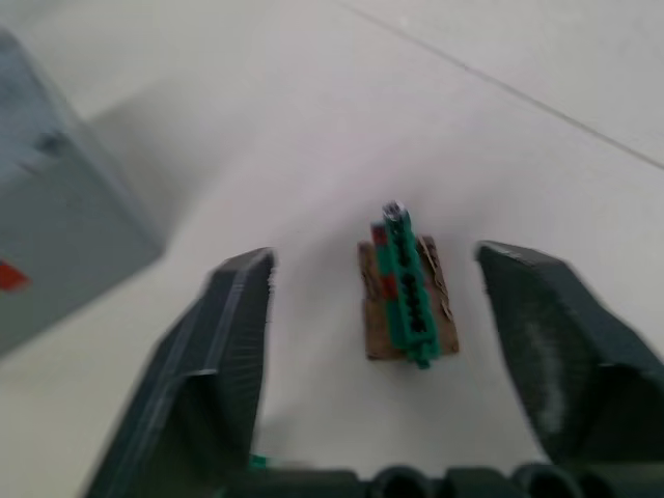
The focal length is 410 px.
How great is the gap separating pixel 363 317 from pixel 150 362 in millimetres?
91

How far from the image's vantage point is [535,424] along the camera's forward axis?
0.247 ft

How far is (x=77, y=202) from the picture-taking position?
126mm

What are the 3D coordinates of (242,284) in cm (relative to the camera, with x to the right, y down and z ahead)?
(-1.6, 0.7, 7.4)

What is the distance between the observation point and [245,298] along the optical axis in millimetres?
74

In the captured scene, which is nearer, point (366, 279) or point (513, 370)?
point (513, 370)

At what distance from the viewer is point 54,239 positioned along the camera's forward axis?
0.129m

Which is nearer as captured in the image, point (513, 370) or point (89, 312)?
point (513, 370)

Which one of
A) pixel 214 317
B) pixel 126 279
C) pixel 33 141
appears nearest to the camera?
pixel 214 317

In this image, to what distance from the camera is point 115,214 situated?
0.137 meters

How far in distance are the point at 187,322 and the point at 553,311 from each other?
62 mm

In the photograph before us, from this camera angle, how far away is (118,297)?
159 millimetres

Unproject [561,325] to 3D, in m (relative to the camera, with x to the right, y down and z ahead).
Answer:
(0.039, 0.014, 0.067)

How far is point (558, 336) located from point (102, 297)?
6.09 inches

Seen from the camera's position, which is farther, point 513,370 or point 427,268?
point 427,268

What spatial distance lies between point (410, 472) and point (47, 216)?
123mm

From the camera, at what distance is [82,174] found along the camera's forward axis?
0.121 m

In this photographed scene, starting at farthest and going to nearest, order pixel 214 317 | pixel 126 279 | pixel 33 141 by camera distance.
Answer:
pixel 126 279 > pixel 33 141 > pixel 214 317

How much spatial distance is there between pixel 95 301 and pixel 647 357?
16.9 cm

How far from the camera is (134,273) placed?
0.158 meters

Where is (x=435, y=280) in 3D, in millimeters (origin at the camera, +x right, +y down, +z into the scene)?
(36, 13, 141)

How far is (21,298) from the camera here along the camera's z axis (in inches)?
5.35
